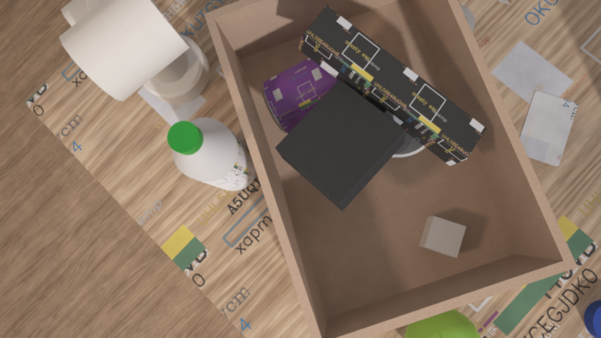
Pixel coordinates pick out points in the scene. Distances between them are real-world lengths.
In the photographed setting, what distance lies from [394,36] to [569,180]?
11.26 inches

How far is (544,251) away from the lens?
0.435m

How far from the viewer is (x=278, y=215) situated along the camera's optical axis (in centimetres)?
43.7

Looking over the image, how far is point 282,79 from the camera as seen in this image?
1.651 feet

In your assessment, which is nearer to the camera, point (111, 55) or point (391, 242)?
point (111, 55)

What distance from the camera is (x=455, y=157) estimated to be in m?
0.443

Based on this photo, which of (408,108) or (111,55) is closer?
(111,55)

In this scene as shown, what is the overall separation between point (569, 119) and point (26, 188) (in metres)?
1.475

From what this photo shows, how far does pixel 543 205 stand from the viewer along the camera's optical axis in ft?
1.353

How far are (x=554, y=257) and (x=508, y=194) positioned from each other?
3.24 inches

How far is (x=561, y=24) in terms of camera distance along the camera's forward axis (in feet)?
1.823

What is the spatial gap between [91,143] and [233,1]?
283 millimetres

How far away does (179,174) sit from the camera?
579mm

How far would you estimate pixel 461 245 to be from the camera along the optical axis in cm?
52.6

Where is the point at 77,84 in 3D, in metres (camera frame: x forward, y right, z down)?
(0.613, -0.320, -0.121)

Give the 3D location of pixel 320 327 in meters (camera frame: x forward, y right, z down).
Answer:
(0.437, 0.021, 0.162)

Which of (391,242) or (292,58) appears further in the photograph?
(292,58)
